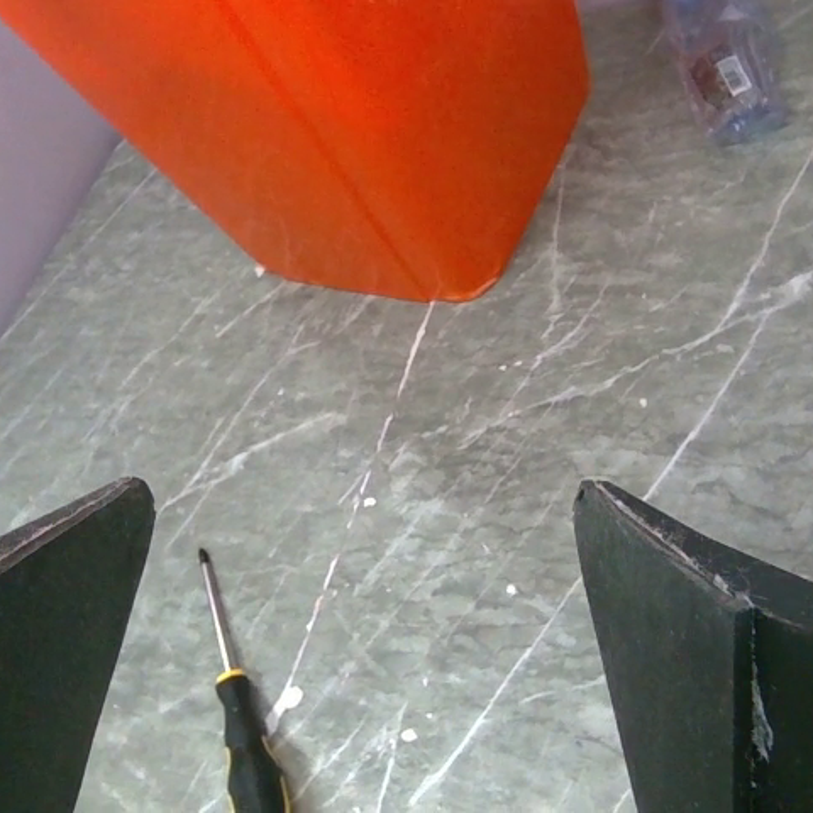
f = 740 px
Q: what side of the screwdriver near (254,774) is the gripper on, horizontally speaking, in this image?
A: Right
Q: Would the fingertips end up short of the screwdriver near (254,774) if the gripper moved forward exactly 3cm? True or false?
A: False
